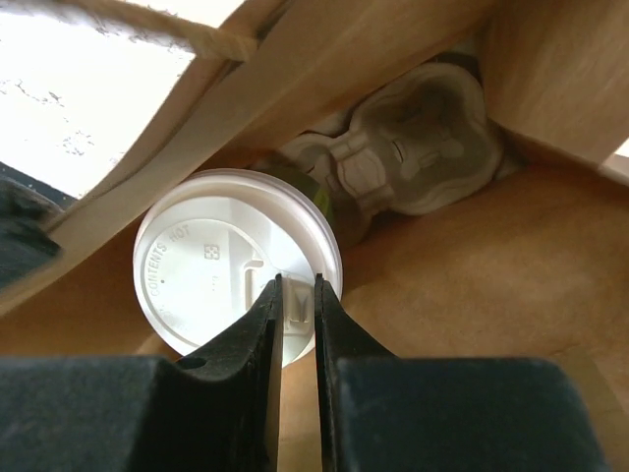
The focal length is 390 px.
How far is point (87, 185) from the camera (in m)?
0.431
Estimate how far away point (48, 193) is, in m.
0.446
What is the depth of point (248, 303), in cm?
15.3
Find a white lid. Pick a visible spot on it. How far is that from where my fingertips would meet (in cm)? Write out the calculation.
Where the fingertips would meet: at (301, 289), depth ≈ 14.9 cm
White lid: at (228, 230), depth ≈ 14.4 cm
Ahead = object depth − fingertip depth = 14.4 − 14.9 = -0.5 cm
Right of the fingertips ≈ -2.7 cm
Down from the fingertips ≈ -2.2 cm
Distance = √(ahead² + right² + down²) = √((-0.5)² + (-2.7)² + (-2.2)²) = 3.5 cm
